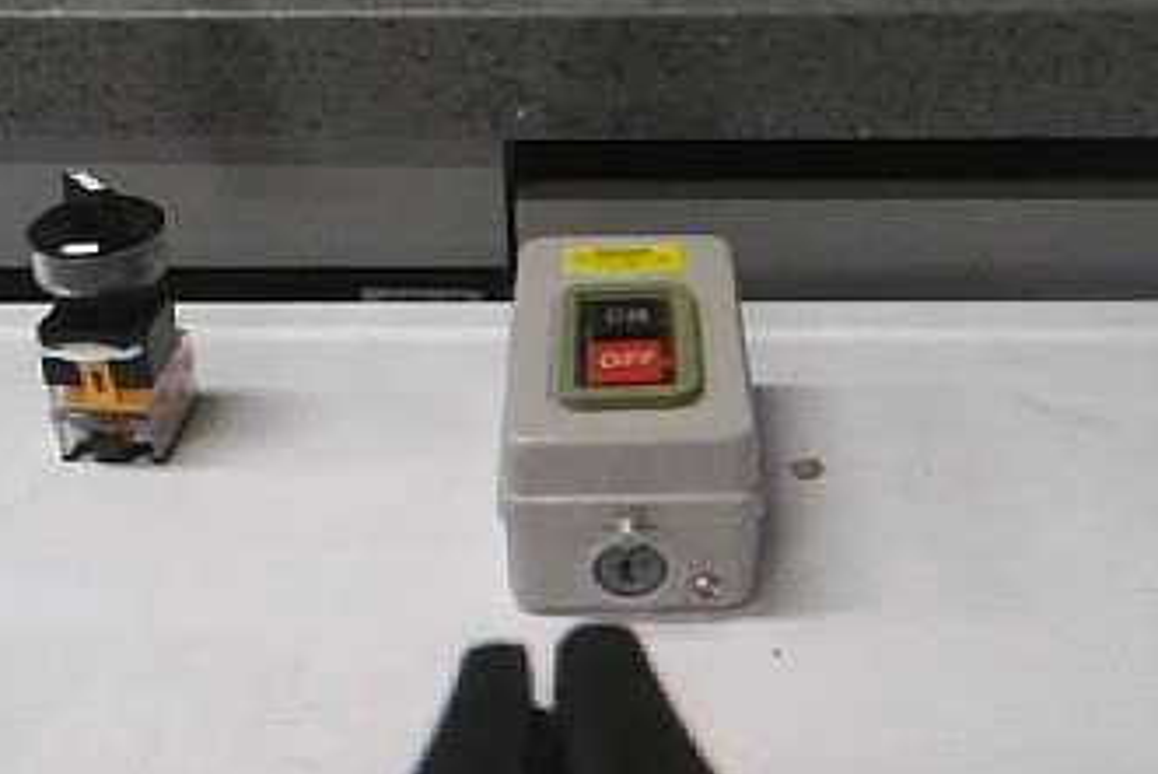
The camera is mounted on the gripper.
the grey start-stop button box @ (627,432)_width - 54 mm
